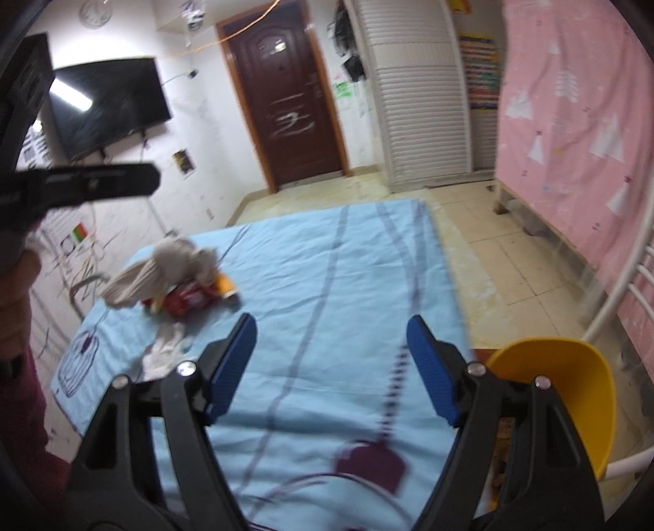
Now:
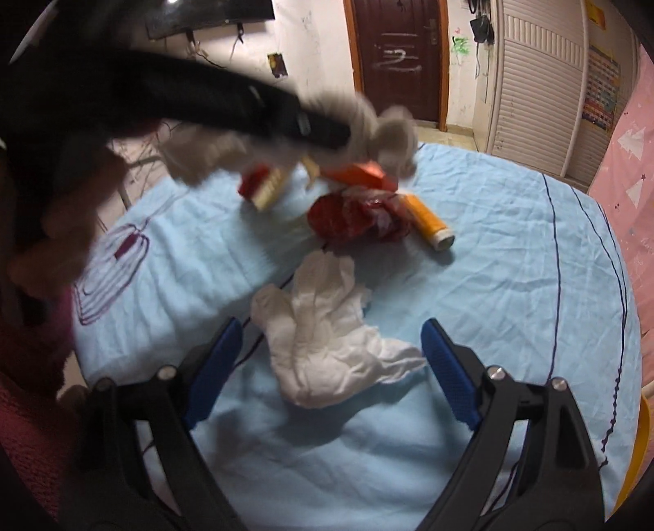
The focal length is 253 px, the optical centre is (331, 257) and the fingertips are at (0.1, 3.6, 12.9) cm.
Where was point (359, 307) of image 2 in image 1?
[179, 345]
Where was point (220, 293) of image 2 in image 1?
[133, 357]
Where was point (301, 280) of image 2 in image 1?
[156, 340]
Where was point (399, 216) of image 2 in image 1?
[207, 292]
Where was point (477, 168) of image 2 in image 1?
[282, 231]
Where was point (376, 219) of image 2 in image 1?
[190, 300]
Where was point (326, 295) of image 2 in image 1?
[169, 344]
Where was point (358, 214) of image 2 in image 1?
[181, 300]
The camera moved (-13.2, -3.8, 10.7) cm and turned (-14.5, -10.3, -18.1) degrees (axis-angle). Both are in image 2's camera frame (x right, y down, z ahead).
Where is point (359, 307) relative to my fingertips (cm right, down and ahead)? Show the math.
Same point in image 1: (179, 345)
Lens distortion: too large to triangulate
Estimated depth ≈ 12.4 cm
Right of the camera = (x − centre x) × depth ÷ focal length = (359 − 331) × 12.4 ÷ 253 = 1.4 cm
Down from the camera = (y − centre y) × depth ÷ focal length = (307 − 257) × 12.4 ÷ 253 = 2.5 cm
Offset = (right, down, depth) − fingertips = (1.4, 2.5, 12.4) − (0.1, 3.6, 12.9) = (1.3, -1.1, -0.5) cm
Between the fingers? maybe
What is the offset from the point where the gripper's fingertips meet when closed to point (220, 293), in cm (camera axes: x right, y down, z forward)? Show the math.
Same point in image 1: (133, 357)
Lens distortion: too large to triangulate
Estimated depth ≈ 15.5 cm
Right of the camera ≈ -7.3 cm
Down from the camera ≈ 2.4 cm
Offset = (right, down, depth) − fingertips = (-7.3, 2.4, 15.5) − (0.1, 3.6, 12.9) = (-7.4, -1.2, 2.6) cm
Between the fingers? no
